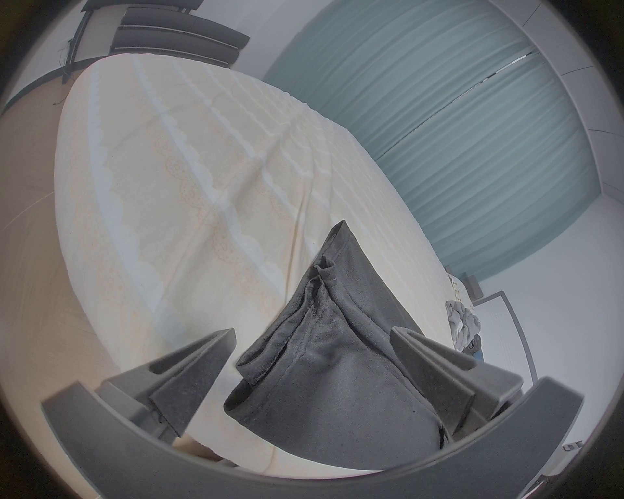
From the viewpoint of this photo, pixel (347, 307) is 5.8 inches away.
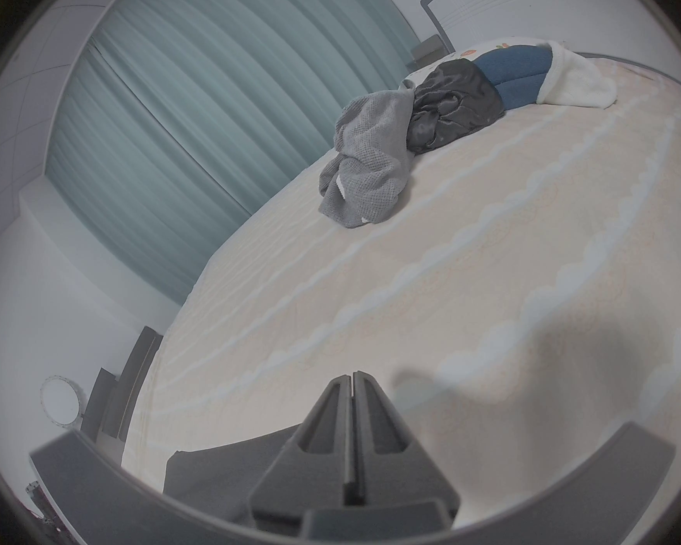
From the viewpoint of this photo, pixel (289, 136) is 45.7 inches away.
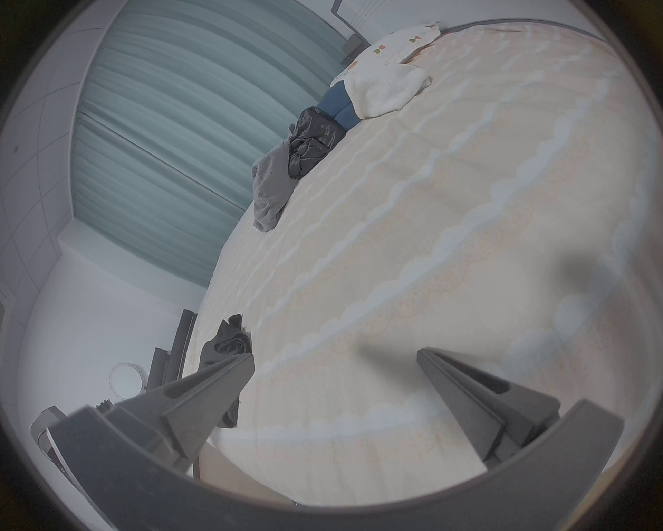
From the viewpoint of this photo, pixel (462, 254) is 3.7 inches away.
